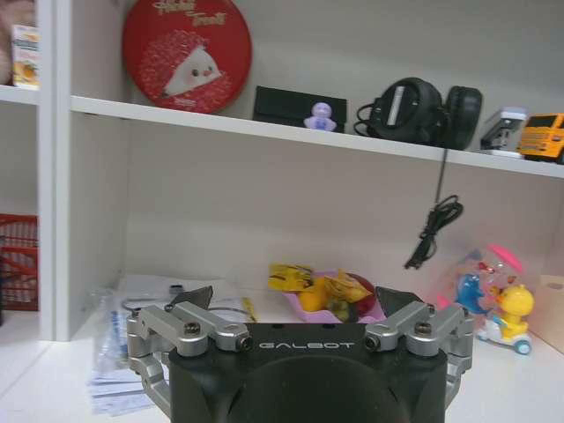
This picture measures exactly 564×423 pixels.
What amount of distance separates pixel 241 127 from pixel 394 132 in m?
0.23

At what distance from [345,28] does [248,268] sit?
1.715 feet

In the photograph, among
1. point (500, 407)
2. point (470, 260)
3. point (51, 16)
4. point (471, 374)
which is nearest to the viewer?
point (51, 16)

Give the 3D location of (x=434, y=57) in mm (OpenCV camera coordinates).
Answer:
(318, -316, 690)

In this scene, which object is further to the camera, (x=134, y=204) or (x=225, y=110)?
(x=134, y=204)

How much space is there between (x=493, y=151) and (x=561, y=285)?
0.36m

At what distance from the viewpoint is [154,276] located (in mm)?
696

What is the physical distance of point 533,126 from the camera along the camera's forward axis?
599 millimetres

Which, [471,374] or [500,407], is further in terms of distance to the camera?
[471,374]

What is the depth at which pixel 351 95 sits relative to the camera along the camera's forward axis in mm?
691

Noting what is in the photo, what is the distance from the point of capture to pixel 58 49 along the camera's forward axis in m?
0.42

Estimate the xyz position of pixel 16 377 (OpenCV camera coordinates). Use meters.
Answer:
(-0.319, 0.200, 0.417)

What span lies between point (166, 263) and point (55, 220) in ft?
0.97

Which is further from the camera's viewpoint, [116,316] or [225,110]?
[225,110]

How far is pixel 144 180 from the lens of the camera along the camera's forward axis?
2.268 ft

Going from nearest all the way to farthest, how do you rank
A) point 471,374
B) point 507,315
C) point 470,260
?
point 471,374 → point 507,315 → point 470,260

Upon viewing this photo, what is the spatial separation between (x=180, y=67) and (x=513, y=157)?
562 mm

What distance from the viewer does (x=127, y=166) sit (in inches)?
26.37

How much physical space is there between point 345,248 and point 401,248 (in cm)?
12.9

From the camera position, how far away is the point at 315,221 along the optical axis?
0.74 m

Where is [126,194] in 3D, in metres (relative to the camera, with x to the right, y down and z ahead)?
(-0.300, -0.039, 0.682)

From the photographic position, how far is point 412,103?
0.50m

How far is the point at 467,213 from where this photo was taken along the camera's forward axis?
769 millimetres
